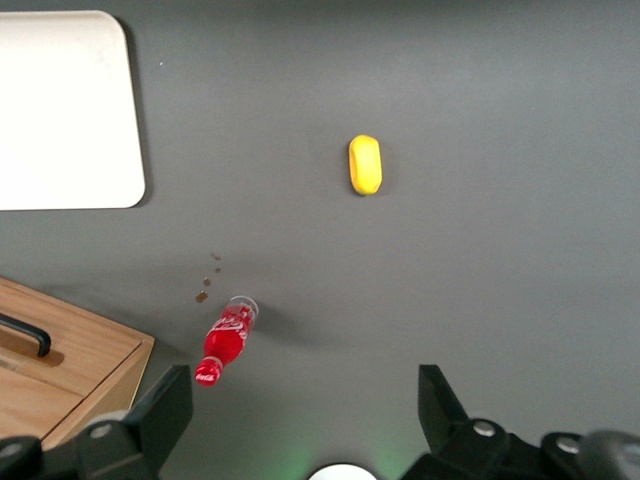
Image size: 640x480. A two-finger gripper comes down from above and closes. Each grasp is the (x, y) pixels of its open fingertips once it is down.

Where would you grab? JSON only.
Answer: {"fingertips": [[197, 350], [231, 371]]}

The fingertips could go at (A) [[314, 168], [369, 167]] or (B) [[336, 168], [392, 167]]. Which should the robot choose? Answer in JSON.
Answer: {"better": "B", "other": "finger_hits_object"}

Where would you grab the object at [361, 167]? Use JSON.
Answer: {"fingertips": [[343, 166], [384, 163]]}

